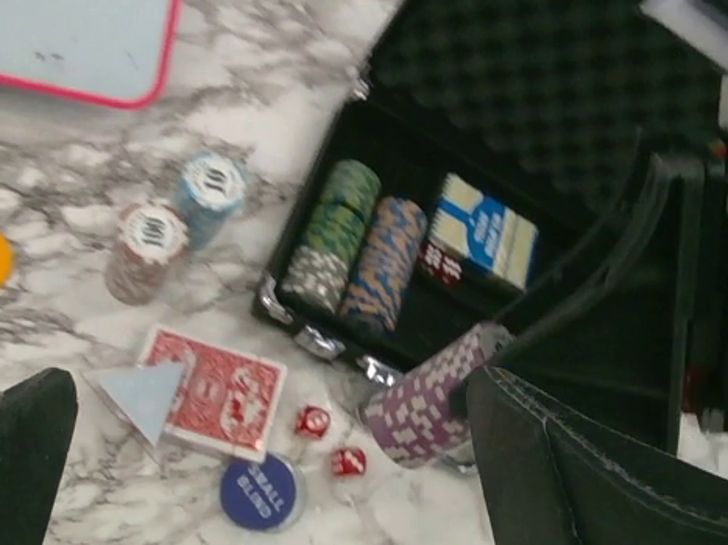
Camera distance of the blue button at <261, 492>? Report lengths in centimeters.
roughly 40.5 centimeters
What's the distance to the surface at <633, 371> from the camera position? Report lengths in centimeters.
roughly 23.7 centimeters
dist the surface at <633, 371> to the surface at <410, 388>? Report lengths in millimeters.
roughly 93 millimeters
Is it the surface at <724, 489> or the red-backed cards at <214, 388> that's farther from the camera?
the red-backed cards at <214, 388>
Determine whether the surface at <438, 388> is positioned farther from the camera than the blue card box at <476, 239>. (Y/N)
N
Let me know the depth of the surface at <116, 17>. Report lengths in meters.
roughly 0.406 meters
